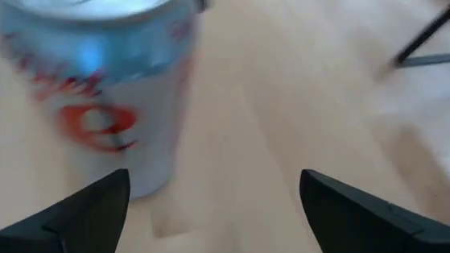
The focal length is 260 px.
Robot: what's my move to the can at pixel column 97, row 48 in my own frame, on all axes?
Left: 1.6 in; up: 2.1 in; back: 0.4 in.
